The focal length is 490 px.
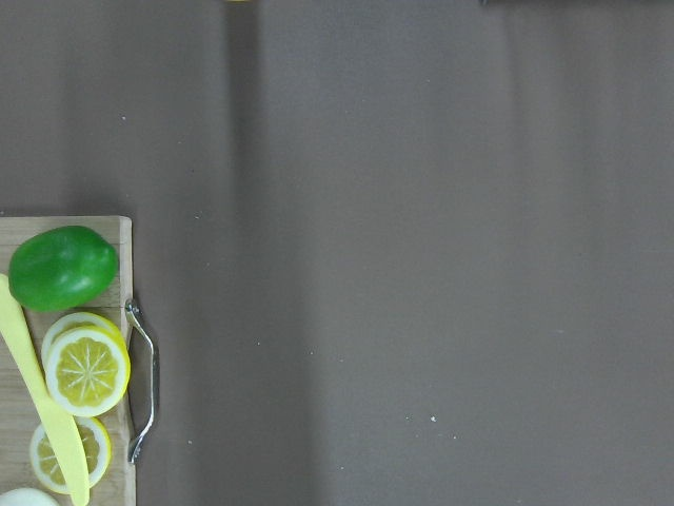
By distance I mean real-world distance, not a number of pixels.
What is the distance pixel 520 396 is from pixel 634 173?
0.576 ft

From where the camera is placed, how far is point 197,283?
357 millimetres

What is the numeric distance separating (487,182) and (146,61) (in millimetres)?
264

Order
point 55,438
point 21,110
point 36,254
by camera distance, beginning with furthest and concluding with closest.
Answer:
point 21,110 → point 55,438 → point 36,254

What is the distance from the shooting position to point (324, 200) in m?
0.352

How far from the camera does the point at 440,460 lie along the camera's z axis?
0.347 metres

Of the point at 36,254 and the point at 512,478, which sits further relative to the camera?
the point at 512,478

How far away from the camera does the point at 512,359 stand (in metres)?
0.344

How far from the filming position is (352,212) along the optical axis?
0.351 metres

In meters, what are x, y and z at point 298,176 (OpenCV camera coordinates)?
(-0.029, -0.054, 0.353)

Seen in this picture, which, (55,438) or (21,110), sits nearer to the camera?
(55,438)

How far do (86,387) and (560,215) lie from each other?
0.346 meters

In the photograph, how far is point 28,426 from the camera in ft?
1.143

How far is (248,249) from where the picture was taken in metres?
0.355

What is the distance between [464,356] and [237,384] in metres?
0.165

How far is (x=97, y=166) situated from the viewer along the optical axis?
14.22 inches

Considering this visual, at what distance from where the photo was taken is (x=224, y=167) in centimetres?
35.6

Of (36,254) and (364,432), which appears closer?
(36,254)

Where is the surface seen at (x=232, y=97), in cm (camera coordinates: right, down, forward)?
(-7.8, -11.2, 35.6)

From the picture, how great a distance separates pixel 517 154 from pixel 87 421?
1.164 feet

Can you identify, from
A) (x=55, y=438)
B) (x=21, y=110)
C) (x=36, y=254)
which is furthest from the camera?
(x=21, y=110)

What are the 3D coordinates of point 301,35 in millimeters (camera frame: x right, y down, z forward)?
(-27, -157, 353)

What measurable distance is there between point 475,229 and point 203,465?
26.1 cm
